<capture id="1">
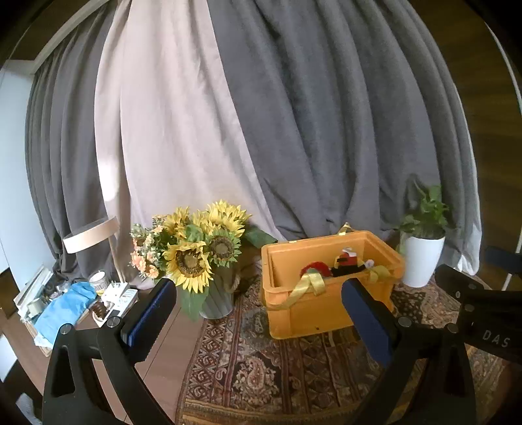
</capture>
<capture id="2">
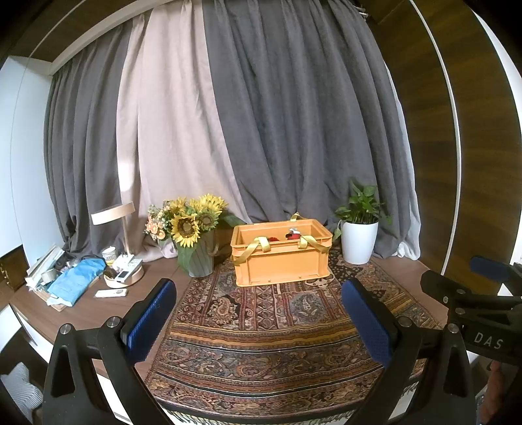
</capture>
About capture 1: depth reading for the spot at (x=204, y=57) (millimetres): 416
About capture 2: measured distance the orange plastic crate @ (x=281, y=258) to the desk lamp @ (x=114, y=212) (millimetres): 558
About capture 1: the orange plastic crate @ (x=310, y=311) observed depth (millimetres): 352
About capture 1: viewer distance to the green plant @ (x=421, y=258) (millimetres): 375
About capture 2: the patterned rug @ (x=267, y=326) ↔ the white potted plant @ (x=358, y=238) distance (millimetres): 409
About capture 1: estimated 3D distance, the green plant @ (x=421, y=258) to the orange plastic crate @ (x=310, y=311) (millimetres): 321
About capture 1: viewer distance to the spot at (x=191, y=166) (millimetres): 502
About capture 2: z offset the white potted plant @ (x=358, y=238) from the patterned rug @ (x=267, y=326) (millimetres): 184
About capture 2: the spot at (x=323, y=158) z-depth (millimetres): 743
